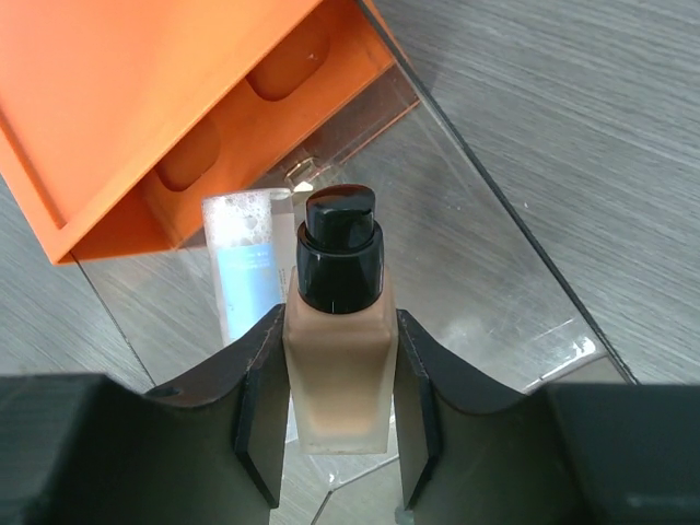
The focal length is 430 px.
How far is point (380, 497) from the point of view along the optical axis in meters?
0.30

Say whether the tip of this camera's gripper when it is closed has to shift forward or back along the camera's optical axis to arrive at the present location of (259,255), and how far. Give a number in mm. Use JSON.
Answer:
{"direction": "forward", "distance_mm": 31}

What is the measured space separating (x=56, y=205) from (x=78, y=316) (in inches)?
9.83

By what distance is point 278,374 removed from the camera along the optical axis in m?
0.11

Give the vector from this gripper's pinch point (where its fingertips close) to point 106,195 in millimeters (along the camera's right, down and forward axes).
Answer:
(-92, -44, 14)

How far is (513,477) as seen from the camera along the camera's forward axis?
1.82 inches

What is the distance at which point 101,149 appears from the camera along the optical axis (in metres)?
0.17

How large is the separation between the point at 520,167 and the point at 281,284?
6.16 inches

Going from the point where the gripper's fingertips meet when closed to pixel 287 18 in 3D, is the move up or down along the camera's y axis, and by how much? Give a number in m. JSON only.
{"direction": "up", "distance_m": 0.093}

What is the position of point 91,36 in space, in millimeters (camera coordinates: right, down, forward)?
(-99, -86, 162)

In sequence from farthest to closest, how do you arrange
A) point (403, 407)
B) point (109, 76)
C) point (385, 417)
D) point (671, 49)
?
point (671, 49), point (109, 76), point (385, 417), point (403, 407)

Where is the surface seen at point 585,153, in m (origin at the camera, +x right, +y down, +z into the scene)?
(0.130, -0.060, 0.236)

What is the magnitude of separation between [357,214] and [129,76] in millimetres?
115

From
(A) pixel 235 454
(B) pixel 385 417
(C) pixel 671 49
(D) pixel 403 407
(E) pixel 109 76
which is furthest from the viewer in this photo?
(C) pixel 671 49

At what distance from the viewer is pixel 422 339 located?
0.11 meters

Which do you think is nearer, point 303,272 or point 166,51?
point 303,272

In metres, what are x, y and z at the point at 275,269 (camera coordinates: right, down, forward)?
(-0.033, 0.003, 0.184)

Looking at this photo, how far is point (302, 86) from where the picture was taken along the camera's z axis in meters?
0.20

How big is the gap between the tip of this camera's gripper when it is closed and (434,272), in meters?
0.14

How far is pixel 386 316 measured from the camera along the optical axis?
0.12 meters

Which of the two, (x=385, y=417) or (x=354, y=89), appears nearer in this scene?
(x=385, y=417)

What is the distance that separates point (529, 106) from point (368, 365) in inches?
7.67

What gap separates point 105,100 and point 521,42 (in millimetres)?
215

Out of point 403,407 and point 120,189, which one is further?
point 120,189

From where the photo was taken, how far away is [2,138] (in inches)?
7.04

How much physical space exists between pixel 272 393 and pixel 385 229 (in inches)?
7.61

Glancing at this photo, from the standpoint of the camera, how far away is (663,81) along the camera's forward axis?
0.22 metres
